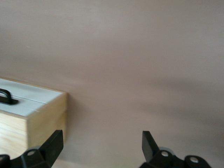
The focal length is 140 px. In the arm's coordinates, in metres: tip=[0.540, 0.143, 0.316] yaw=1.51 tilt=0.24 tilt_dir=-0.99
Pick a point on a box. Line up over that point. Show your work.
Box: at (31, 115)
Spot straight below the gripper: (126, 78)
Gap right in the image ≈ -0.229 m
Gap up in the image ≈ -0.066 m
Image right, in the arm's axes = (cos(yaw), sin(yaw)) = (cos(1.51), sin(1.51)) = (0.061, 0.998)
Image up, in the arm's axes = (-sin(yaw), cos(yaw)) = (-0.998, 0.061)
Move = gap right × image right + gap up × image up = -0.229 × (0.061, 0.998) + (-0.066) × (-0.998, 0.061) = (0.052, -0.233) m
Target = tip + move = (0.540, 0.143) + (0.052, -0.233) = (0.592, -0.090) m
Length of the move = √(0.052² + (-0.233)²) = 0.239 m
Lined up before the move (within 0.02 m)? 0.239 ≥ 0.02, so no
